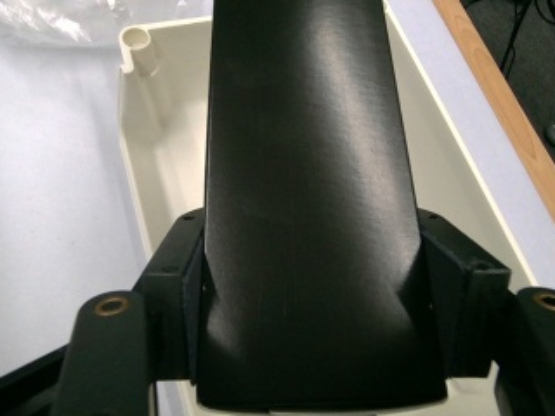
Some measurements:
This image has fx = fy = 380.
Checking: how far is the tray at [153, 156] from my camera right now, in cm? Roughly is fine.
It's about 29 cm away.
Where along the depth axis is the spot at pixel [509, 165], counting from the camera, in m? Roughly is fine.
Depth: 0.35 m.
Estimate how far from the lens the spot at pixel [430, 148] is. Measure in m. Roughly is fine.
The camera is 0.27 m from the spot at pixel [430, 148].
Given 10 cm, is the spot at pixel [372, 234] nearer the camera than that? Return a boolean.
True
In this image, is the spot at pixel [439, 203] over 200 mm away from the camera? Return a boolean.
True
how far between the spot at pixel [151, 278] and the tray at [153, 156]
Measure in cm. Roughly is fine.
~24 cm
